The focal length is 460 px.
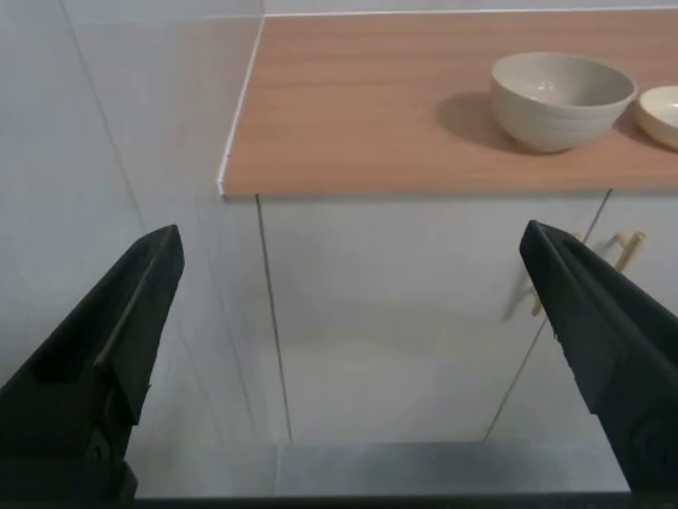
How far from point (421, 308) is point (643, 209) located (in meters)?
0.244

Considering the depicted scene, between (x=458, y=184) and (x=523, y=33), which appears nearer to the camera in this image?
(x=458, y=184)

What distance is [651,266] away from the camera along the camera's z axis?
1.685 ft

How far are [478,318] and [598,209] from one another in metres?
0.183

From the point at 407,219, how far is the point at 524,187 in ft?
0.363

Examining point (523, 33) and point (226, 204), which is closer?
point (226, 204)

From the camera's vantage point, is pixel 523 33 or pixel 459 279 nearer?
pixel 459 279

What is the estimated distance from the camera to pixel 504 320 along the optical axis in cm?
56.7

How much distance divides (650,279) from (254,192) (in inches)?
17.66

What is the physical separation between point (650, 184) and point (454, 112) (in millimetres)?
203

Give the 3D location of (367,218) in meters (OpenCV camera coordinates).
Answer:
(0.028, -0.035, 0.456)

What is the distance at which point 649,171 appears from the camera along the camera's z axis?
426 millimetres

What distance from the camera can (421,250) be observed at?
0.486 meters

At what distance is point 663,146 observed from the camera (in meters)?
0.460

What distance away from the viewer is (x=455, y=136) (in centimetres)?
48.1

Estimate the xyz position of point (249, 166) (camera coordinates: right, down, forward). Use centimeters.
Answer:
(-8.8, -8.6, 44.8)

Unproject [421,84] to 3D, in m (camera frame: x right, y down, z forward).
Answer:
(0.100, -0.208, 0.569)

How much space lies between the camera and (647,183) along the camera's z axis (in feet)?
1.408

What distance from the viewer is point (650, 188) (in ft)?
1.433

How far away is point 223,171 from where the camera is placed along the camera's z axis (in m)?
0.445

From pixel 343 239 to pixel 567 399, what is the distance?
1.582ft
